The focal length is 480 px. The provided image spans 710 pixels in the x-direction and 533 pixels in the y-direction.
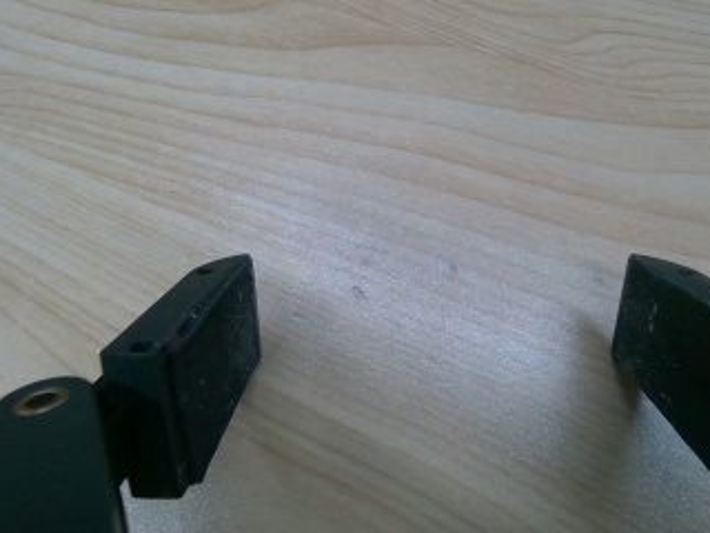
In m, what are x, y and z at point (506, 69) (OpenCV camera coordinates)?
(0.045, -0.058, 0.139)

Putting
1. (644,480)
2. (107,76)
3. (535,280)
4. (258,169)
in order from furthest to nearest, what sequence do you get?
(107,76) > (258,169) > (535,280) > (644,480)

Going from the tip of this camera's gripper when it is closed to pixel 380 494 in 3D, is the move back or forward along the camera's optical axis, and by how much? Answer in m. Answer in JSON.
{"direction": "back", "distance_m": 0.021}

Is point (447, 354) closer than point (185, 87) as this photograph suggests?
Yes

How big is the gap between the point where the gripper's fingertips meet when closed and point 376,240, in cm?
1.9

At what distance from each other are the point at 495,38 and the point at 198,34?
0.092 meters

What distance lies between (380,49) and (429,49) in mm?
15

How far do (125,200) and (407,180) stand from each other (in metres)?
0.071

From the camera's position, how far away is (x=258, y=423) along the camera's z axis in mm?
99

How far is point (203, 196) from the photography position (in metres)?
0.126

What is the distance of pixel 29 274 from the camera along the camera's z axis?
4.67 inches

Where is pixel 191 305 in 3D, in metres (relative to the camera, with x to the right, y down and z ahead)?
(-0.024, 0.006, 0.073)

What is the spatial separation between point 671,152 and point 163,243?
13.2 centimetres

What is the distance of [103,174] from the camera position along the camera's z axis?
13.1 cm

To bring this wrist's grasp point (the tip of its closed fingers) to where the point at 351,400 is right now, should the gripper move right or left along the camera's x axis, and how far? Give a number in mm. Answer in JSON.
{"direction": "left", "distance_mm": 19}

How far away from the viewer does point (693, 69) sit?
5.29 inches

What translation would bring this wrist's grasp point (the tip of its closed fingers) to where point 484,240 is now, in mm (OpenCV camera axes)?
(13, -13, 2)

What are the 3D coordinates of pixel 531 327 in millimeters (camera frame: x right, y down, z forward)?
(39, 13, 103)

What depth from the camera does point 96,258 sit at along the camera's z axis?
119mm

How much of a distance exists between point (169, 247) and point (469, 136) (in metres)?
0.081

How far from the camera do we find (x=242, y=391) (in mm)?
102

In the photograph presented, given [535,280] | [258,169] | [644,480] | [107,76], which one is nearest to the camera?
[644,480]

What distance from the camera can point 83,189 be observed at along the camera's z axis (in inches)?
5.08

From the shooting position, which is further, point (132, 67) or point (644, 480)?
point (132, 67)

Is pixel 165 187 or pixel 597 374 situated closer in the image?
pixel 597 374

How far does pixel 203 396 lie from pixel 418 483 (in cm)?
4.5

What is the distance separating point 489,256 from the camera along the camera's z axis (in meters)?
0.112
